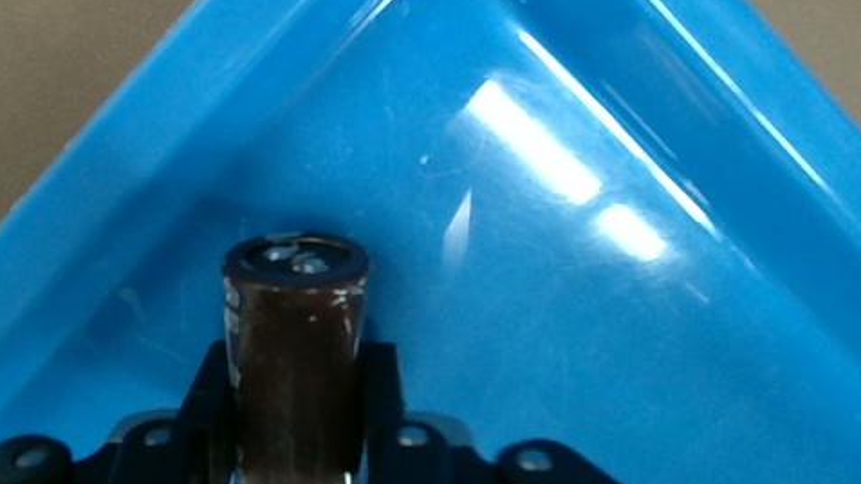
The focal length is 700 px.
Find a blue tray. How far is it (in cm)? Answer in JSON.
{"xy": [473, 64], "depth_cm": 14.7}
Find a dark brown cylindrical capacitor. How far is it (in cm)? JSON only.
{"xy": [293, 288], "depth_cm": 12.7}
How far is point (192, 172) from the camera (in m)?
0.136
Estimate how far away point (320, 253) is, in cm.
14.2
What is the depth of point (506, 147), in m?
0.151
